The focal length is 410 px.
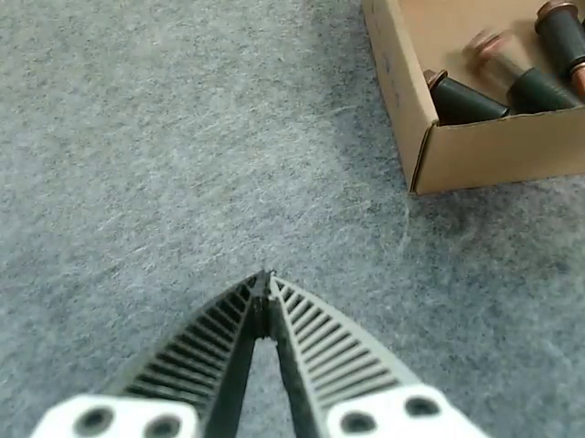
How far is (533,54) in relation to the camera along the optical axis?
22.2cm

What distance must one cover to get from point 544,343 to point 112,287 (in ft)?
0.60

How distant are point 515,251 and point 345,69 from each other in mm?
135

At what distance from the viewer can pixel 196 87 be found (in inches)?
9.82

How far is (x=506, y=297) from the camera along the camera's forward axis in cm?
16.7

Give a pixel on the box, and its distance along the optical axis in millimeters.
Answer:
(494,154), 170 millimeters

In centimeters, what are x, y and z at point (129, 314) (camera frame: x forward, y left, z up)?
(18.7, 7.3, -4.3)

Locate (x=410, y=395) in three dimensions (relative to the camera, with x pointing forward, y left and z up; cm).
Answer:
(7.8, -2.2, -3.3)

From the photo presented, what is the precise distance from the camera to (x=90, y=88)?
262 mm

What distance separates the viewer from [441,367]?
159 mm

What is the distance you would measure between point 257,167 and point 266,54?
84mm

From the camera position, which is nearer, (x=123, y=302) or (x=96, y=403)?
(x=96, y=403)

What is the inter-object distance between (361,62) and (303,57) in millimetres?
35

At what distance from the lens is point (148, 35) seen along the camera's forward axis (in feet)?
0.91

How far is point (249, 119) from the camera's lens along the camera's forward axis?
23.1cm

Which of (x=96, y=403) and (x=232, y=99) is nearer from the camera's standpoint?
(x=96, y=403)

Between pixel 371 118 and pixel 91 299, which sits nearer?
pixel 91 299

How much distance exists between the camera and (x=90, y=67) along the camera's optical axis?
271 mm
